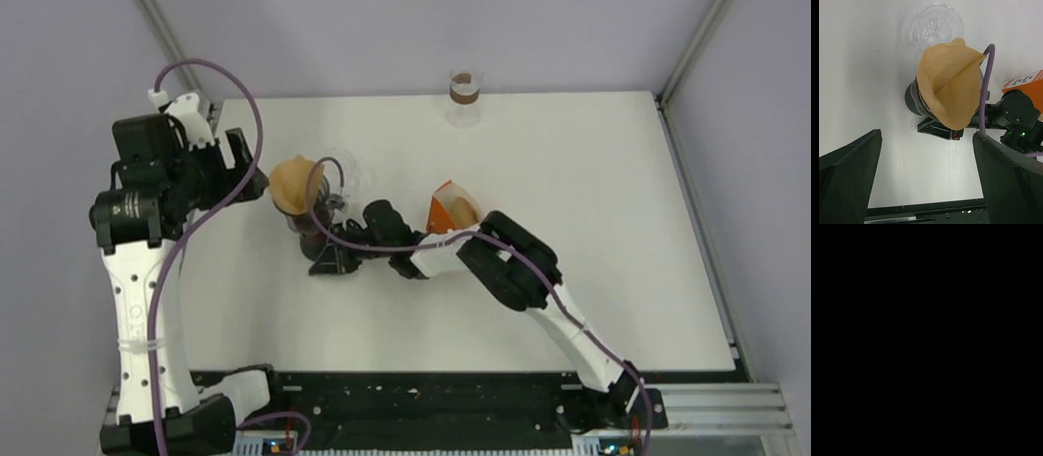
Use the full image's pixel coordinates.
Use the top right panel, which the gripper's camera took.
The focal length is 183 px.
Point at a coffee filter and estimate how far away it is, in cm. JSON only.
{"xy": [950, 86], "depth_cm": 28.0}
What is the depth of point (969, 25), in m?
0.49
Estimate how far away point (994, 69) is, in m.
0.51
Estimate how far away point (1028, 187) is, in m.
0.07
